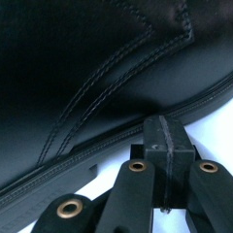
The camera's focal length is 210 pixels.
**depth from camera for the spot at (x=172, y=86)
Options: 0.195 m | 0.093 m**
0.093 m

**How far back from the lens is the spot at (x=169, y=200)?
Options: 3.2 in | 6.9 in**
3.2 in

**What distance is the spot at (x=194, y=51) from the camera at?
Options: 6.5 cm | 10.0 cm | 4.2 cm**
10.0 cm

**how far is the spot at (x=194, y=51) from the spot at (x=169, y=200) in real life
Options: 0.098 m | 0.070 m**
0.070 m

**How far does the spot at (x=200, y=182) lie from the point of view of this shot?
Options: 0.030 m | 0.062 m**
0.062 m

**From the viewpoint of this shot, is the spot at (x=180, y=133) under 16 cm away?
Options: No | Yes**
Yes

